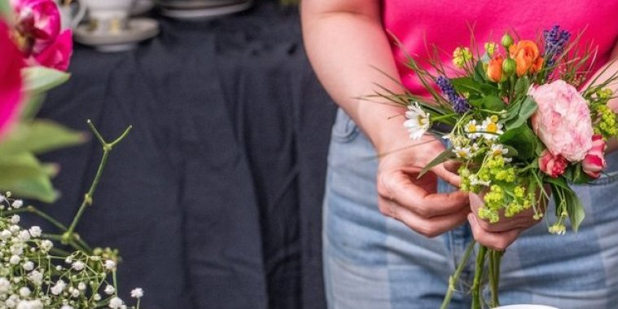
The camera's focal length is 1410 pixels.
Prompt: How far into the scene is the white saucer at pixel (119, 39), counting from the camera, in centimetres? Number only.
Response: 267.7

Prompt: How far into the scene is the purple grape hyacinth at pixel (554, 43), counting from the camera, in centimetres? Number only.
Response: 138.1

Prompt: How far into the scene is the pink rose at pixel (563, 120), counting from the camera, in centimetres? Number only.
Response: 133.7

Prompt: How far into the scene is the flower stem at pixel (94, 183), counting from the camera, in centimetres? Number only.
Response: 126.5

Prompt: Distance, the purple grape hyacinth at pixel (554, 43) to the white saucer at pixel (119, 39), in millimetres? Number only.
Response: 1434

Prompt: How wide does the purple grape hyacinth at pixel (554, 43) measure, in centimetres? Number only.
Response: 2.3

